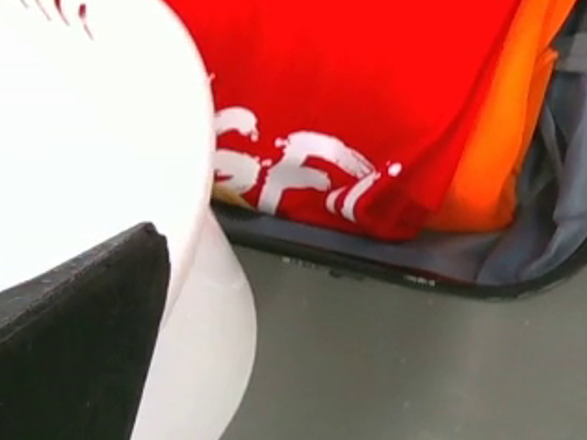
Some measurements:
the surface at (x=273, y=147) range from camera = 374 mm
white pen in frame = false
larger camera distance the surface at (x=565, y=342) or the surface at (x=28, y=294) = the surface at (x=565, y=342)
